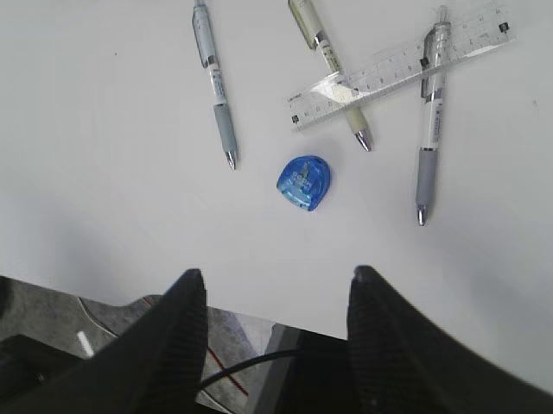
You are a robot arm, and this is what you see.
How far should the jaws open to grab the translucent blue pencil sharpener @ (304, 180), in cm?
About 3.7 cm, judging by the image.

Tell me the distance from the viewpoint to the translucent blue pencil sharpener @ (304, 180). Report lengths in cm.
I'd estimate 32.9 cm.

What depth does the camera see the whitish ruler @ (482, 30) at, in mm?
I'd say 276 mm.

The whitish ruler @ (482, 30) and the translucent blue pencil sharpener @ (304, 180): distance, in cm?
Estimated: 15.6 cm.

